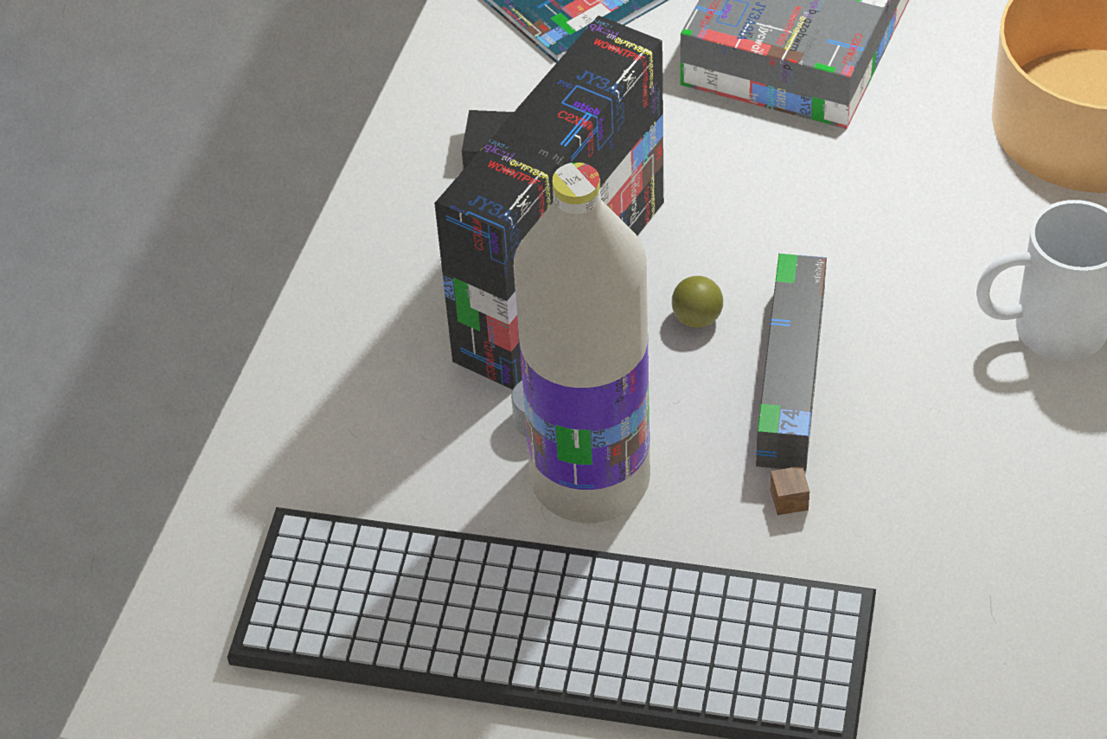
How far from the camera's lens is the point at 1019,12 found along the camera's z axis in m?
1.989

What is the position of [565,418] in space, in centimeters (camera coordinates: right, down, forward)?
(0.8, 3.3, 168.2)

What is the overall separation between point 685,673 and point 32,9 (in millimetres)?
1857

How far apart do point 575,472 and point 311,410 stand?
236 mm

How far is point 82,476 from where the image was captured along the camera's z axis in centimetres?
272.3

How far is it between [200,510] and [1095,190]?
74.9 centimetres

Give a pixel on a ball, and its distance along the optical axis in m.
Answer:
[697, 301], 1.856 m

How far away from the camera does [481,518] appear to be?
70.03 inches

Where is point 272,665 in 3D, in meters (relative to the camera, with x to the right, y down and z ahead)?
(-0.194, 0.204, 1.695)

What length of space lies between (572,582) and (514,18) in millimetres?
590

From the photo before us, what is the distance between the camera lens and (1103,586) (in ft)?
5.643

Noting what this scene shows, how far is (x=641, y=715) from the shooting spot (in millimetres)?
1653

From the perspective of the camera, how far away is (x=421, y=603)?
1714mm

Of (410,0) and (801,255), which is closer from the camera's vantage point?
(801,255)

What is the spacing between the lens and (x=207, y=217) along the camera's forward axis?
296.5 centimetres

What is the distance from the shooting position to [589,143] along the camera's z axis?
1.789 metres

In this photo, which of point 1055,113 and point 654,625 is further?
point 1055,113

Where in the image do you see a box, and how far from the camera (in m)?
[791,363], 1.805 m
